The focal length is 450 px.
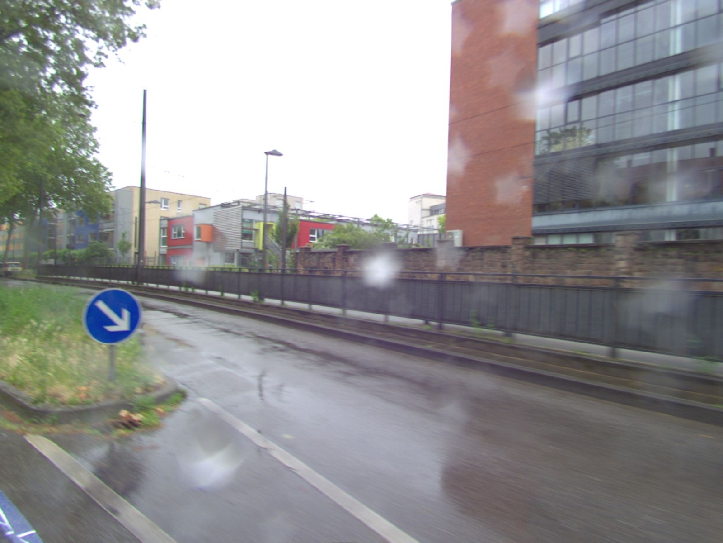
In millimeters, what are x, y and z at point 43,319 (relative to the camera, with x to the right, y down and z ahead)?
(-5071, 736, 7020)

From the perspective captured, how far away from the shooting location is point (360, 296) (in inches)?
378

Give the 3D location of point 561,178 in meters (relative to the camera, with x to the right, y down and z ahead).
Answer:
(10.09, -4.58, 23.09)

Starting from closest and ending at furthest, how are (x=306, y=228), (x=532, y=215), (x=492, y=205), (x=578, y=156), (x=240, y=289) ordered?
(x=240, y=289) → (x=578, y=156) → (x=532, y=215) → (x=492, y=205) → (x=306, y=228)

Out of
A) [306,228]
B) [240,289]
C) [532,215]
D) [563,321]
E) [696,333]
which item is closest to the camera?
[696,333]

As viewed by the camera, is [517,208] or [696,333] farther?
[517,208]

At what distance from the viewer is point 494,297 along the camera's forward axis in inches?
278

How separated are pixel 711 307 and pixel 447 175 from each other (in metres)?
24.1

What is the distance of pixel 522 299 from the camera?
22.0ft

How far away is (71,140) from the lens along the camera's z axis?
14.9 feet

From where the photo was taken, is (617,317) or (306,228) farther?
(306,228)

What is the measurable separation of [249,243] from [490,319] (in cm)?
4186

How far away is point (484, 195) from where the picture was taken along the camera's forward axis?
2638cm

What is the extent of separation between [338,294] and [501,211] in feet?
58.4

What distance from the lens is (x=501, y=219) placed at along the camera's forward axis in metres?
25.5

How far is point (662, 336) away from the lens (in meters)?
5.50

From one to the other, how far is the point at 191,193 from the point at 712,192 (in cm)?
6717

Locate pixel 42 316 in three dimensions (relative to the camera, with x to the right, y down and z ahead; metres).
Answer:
(-5.32, 0.72, 7.34)

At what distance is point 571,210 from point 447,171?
8.06 metres

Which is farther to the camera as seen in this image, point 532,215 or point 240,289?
point 532,215

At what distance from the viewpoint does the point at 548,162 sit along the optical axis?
77.2 ft

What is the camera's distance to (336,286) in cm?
1047

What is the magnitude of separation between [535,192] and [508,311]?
1924cm
